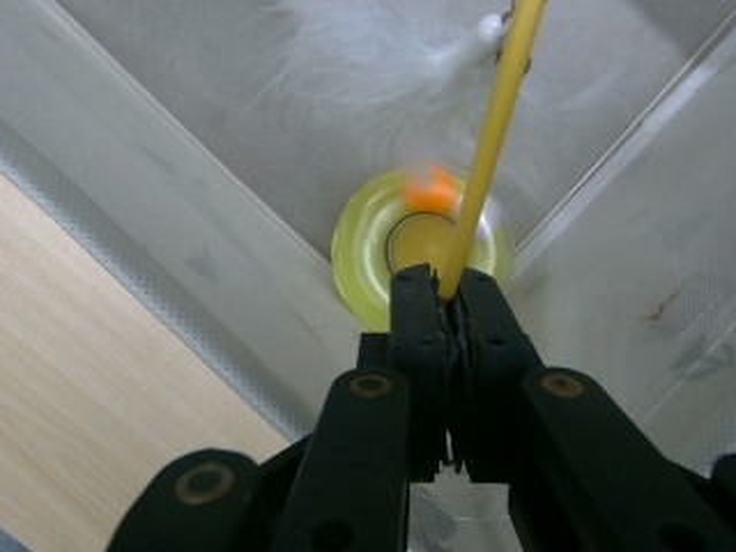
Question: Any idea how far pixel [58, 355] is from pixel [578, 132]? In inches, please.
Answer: Approximately 13.1 inches.

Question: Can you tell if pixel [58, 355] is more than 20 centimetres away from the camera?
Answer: yes

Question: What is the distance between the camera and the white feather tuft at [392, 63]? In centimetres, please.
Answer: Roughly 27.3 centimetres.

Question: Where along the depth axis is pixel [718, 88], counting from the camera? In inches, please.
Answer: Roughly 9.3 inches.

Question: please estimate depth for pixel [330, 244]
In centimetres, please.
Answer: Estimated at 28.9 centimetres.

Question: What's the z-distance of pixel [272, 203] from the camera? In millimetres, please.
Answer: 287 millimetres from the camera.

